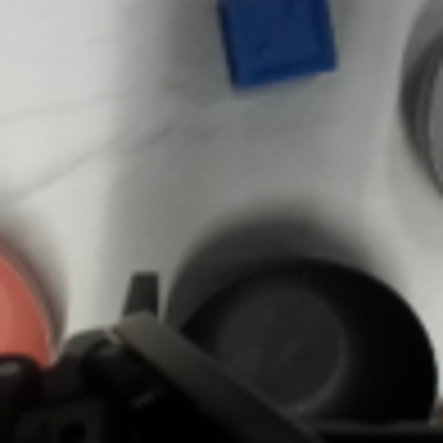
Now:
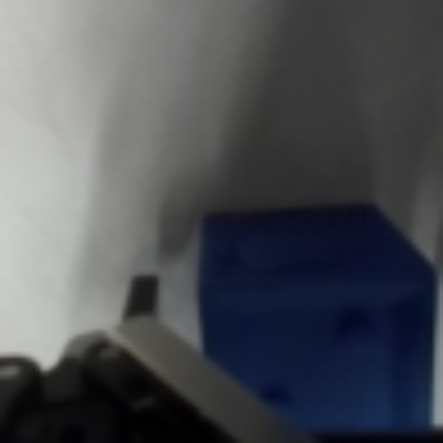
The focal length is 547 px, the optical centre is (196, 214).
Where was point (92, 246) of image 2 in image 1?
[160, 28]
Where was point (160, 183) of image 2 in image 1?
out of view
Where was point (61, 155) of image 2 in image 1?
out of view
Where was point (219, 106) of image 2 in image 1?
out of view
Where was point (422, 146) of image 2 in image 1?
out of view
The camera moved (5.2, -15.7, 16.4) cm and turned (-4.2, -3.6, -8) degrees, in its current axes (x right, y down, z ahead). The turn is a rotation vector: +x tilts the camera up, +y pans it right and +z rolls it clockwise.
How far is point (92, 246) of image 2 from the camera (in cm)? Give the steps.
Match in image 1: (160, 28)
Lens distortion: small
Corrected for the turn = (160, 28) rotated by (4.2, 3.6, 8) degrees = (224, -19)
Disparity in y = -19 − 246 = -265 px
Pixels from centre = -19 − 214 = -233 px
Depth = (focal length × move down − pixels from centre × move ahead) / disparity = (547 × (-15.7) − (-233) × 16.4) / (-265) = (-8587.9 − (-3821.2)) / (-265) = -4766.7 / (-265) = 18.0 cm
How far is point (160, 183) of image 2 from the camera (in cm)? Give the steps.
Match in image 1: out of view, so can't triangulate
Depth by eye ≈ 17.2 cm
